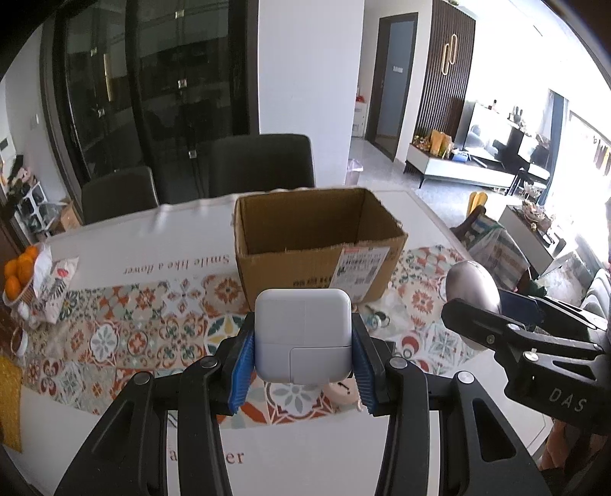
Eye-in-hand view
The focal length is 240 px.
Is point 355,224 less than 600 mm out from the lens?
Yes

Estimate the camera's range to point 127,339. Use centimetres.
Approx. 31.9 cm

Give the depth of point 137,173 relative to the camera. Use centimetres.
Approx. 56.8 cm

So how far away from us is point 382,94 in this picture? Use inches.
Approx. 104.5 in

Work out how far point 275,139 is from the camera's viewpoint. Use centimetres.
Approx. 71.9 cm

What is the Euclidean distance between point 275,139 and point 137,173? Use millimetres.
Approx. 472 mm

